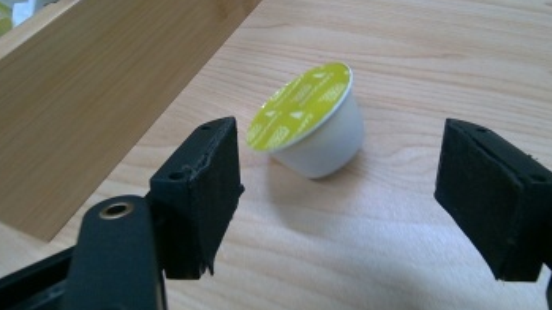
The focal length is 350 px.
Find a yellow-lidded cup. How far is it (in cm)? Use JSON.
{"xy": [306, 128], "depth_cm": 12.7}
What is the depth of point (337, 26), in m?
0.227
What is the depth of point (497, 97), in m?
0.176
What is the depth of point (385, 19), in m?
0.225
